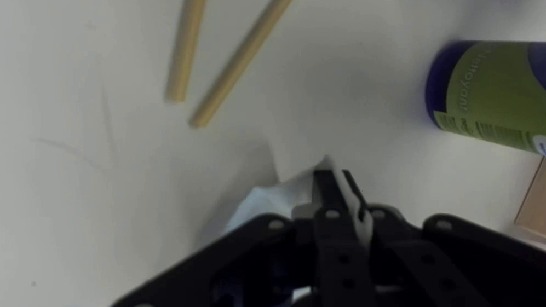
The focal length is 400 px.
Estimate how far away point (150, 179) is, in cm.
16.2
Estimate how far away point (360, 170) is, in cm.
21.5
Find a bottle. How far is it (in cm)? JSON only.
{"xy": [516, 92], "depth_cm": 17.9}
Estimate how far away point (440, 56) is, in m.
0.22
